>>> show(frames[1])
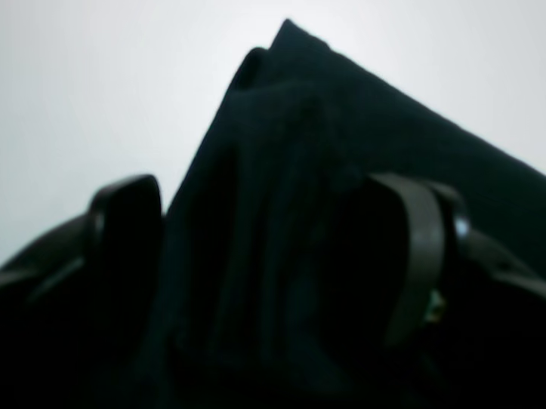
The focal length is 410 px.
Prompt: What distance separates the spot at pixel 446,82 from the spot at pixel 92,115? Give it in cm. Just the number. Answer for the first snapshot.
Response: 12.9

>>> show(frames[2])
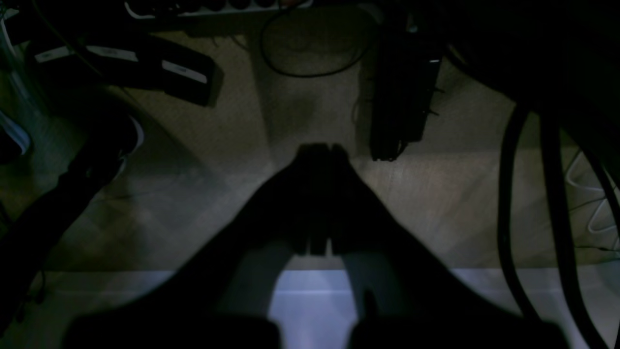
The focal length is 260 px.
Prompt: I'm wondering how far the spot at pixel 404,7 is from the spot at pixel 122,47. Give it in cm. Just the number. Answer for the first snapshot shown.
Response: 10.6

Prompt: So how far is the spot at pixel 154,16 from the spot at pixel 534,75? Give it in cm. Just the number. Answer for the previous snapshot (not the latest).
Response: 14.6

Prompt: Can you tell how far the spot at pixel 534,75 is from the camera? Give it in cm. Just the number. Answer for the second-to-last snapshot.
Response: 16.6

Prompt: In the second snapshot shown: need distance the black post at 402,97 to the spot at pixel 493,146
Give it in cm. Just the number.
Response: 33.9

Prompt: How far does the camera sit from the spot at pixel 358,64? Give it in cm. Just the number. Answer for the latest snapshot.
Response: 58.7

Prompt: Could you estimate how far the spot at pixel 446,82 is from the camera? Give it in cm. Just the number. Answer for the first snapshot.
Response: 15.9

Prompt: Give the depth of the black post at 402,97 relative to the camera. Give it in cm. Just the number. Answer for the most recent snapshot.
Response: 59.1

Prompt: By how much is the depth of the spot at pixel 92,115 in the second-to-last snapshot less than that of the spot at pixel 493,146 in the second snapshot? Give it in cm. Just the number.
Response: 58.8

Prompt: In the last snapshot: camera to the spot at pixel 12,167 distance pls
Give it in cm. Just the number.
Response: 82.3

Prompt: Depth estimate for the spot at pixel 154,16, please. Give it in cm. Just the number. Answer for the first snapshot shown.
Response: 14.6

